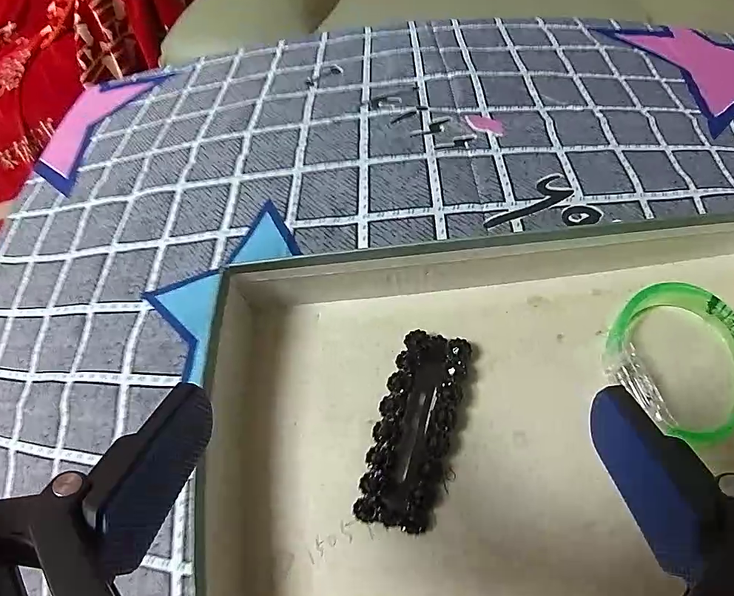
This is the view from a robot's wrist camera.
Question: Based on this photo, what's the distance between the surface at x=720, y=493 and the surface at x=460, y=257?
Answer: 14.1 centimetres

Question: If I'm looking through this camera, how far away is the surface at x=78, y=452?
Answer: 18.8 centimetres

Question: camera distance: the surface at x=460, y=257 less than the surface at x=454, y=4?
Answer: Yes

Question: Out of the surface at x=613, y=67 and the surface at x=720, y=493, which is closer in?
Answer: The surface at x=720, y=493

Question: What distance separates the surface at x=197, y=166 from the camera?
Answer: 28.1 centimetres

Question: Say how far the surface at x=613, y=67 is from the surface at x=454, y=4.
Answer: 41.3 centimetres

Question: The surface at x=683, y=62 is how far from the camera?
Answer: 29.3 centimetres

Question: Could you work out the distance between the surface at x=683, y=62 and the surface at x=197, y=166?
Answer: 41.1 centimetres

